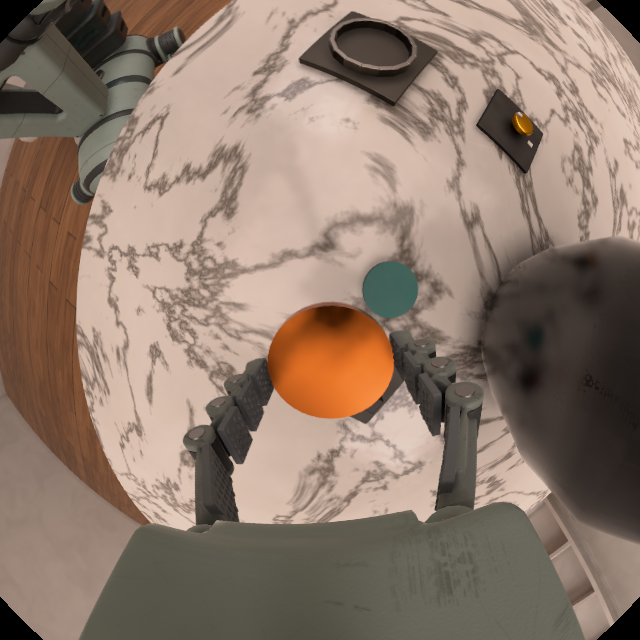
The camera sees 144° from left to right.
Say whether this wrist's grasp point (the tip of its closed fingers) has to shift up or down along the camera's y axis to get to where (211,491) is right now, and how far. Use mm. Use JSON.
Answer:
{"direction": "down", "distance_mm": 22}

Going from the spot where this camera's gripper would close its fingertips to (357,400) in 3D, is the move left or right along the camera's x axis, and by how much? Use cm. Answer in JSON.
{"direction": "right", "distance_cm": 1.9}

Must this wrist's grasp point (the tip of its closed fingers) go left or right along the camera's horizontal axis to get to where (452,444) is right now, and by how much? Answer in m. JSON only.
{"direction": "right", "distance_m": 0.032}

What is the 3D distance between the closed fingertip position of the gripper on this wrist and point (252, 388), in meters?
0.045

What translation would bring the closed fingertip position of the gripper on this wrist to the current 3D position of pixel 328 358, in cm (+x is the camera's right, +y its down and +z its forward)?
(-0.1, -0.7, 0.8)

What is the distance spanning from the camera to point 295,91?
226 millimetres

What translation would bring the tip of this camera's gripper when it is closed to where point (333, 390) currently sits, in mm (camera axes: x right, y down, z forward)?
(3, 15, 14)

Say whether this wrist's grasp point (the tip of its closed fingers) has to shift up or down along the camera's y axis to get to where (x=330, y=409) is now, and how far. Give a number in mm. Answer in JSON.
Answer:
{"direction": "down", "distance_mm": 30}

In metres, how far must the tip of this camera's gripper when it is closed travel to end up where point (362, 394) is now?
0.032

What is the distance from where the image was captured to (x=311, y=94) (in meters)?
0.228

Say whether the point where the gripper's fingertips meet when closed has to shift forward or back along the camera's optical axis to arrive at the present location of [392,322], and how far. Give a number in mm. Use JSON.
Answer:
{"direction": "forward", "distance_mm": 163}

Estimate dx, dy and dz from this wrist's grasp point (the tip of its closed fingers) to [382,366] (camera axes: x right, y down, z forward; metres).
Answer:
(0.033, -0.001, 0.008)

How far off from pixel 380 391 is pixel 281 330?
0.248ft

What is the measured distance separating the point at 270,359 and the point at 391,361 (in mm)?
76

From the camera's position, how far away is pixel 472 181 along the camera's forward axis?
9.90 inches

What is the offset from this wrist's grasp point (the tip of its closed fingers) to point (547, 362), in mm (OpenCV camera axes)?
(180, 4, 1)

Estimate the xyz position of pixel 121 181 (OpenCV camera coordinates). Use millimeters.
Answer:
(-297, -207, 259)

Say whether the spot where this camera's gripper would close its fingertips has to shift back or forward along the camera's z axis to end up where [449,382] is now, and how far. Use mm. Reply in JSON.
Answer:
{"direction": "back", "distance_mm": 56}

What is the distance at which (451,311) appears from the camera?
0.303 m

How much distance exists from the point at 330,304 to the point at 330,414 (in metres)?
0.076
